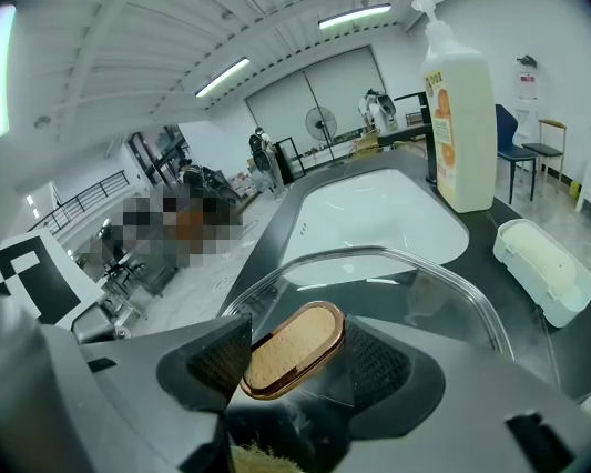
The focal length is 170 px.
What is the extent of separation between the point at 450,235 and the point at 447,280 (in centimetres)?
9.3

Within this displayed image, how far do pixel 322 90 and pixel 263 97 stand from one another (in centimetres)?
150.1

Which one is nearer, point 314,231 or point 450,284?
point 450,284

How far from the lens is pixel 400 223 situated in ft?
0.844

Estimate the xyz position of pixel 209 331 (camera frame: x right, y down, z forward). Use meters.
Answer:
(-0.038, 0.041, 0.062)

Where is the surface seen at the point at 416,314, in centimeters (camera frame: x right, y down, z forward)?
(11.3, 7.4, 12.8)

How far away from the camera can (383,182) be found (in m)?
0.422

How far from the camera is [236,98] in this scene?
361.2 cm

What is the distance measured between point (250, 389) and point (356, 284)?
15.0cm

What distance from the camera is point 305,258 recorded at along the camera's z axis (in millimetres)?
250

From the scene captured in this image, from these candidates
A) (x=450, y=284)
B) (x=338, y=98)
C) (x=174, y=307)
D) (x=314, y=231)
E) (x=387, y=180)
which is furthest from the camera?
(x=338, y=98)

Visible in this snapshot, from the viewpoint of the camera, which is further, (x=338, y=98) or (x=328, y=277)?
(x=338, y=98)

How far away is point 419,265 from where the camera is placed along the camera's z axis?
158mm

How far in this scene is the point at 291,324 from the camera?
0.100m

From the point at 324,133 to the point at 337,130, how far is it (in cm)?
40.2

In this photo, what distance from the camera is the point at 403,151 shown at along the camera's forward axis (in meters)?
0.537

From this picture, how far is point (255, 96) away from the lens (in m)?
3.551
